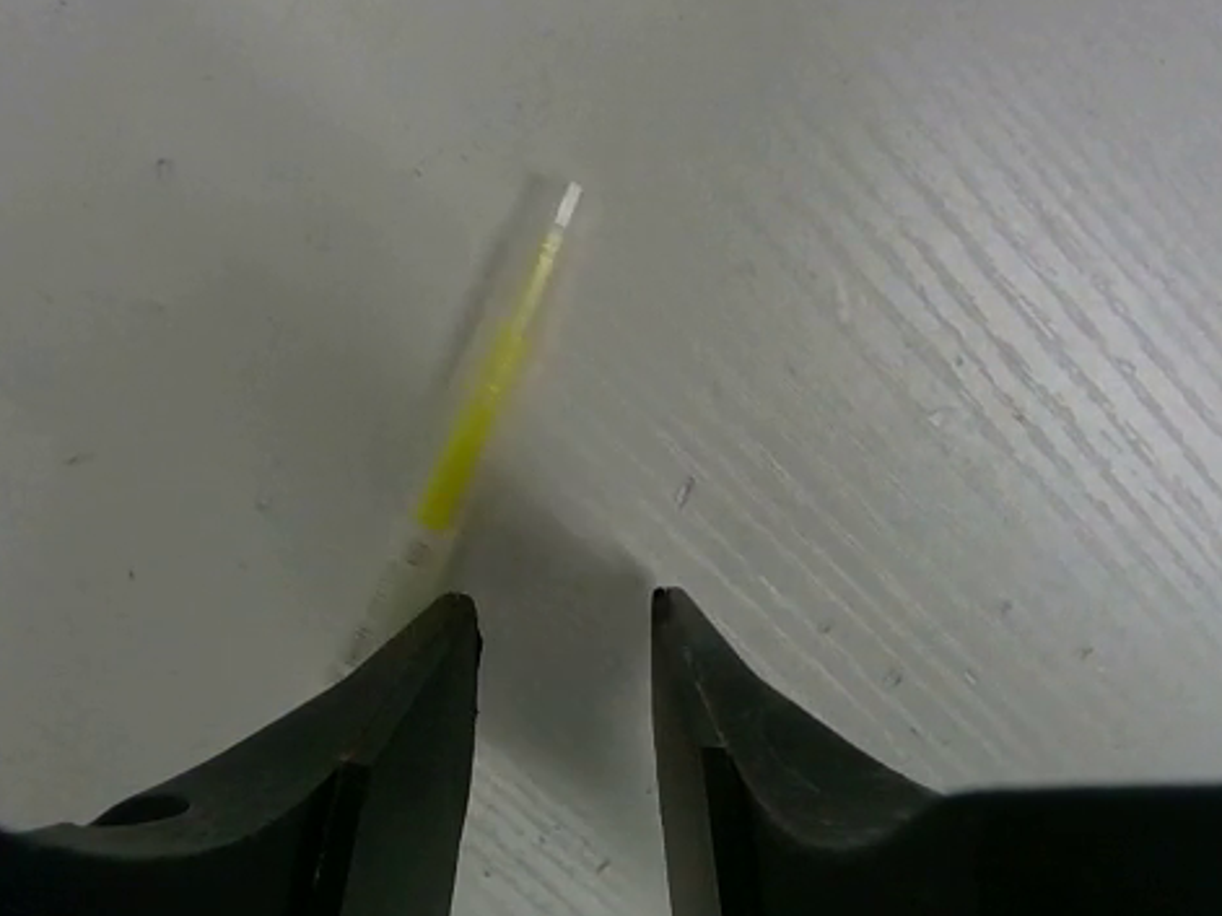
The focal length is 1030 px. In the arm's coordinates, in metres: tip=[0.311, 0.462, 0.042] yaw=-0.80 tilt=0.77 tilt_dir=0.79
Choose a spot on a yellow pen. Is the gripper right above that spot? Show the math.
Yellow pen: pixel (413, 577)
Going straight down, the gripper lands at: (565, 603)
Error right in the image ≈ -0.023 m
Error up in the image ≈ 0.005 m
Image right, in the arm's axes = (cos(yaw), sin(yaw)) = (cos(-0.80), sin(-0.80)) = (0.697, -0.717)
Image up, in the arm's axes = (-sin(yaw), cos(yaw)) = (0.717, 0.697)
Move = error right × image right + error up × image up = -0.023 × (0.697, -0.717) + 0.005 × (0.717, 0.697) = (-0.012, 0.020) m
Target = tip + move = (0.311, 0.462) + (-0.012, 0.020) = (0.299, 0.482) m
Length of the move = √((-0.012)² + 0.020²) = 0.023 m
Lined up (within 0.02 m)? 0.023 ≥ 0.02, so no
